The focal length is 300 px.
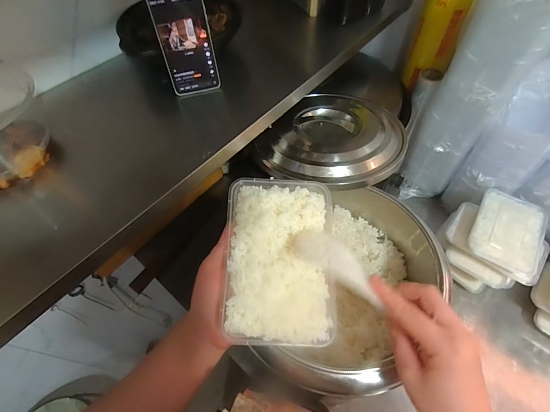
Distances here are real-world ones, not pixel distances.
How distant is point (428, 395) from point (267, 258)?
0.179m

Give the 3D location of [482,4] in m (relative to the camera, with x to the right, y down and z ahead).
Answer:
(0.325, -0.318, 0.466)

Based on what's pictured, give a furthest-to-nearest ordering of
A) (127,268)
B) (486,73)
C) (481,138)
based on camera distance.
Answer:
(127,268)
(481,138)
(486,73)

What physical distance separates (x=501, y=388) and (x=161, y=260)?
0.759 m

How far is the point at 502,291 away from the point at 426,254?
16.37 inches

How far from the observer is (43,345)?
83.3cm

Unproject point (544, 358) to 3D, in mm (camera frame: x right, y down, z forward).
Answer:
(534, 301, 612)

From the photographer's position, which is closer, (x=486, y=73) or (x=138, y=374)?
(x=138, y=374)

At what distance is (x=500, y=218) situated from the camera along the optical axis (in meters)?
0.603

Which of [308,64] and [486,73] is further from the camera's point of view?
[308,64]

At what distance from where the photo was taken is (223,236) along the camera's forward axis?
0.324 metres

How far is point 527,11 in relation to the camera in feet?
1.387

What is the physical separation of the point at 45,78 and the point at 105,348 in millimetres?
932

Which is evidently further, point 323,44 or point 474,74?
point 323,44

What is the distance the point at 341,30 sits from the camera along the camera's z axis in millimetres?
612

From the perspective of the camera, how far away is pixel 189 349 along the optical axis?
31.4 cm

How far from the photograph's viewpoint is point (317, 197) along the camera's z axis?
1.116 ft

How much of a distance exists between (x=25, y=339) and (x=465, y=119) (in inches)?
45.65

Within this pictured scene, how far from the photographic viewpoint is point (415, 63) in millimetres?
683

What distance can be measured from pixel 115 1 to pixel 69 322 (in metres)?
0.841

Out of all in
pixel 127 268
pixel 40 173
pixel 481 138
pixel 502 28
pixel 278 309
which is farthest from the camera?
pixel 127 268

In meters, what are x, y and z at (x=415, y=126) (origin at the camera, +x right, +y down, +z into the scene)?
(0.337, -0.193, 0.721)

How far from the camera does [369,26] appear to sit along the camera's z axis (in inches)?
24.90
